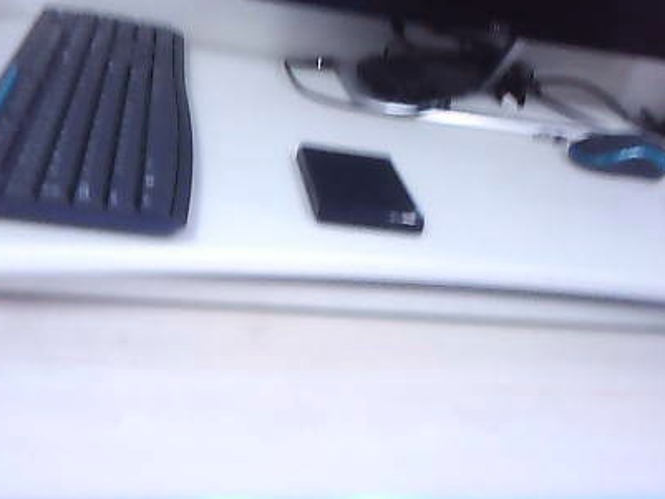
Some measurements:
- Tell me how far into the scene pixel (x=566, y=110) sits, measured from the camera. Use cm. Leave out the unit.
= 90.0
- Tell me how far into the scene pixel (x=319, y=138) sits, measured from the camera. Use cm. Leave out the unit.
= 67.3
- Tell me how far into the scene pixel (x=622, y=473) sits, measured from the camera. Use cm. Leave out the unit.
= 45.4
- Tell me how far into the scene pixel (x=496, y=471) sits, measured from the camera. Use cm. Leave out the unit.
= 43.0
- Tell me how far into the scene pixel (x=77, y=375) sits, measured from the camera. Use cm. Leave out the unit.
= 42.2
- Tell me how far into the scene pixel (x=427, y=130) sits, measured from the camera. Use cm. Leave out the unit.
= 75.1
